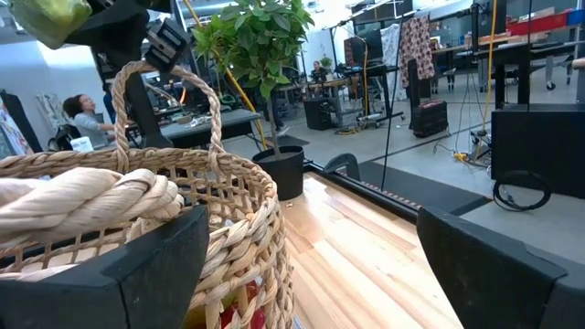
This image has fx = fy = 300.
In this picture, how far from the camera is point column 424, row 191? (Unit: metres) 2.69
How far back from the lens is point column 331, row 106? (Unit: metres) 5.86
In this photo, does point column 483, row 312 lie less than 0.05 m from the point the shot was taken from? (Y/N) N
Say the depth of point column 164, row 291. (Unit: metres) 0.07
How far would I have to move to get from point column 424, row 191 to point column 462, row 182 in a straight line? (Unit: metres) 0.39
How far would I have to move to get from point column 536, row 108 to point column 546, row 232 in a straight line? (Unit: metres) 1.04
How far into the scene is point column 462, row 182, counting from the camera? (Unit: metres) 2.73
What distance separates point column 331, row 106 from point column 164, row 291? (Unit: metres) 5.97
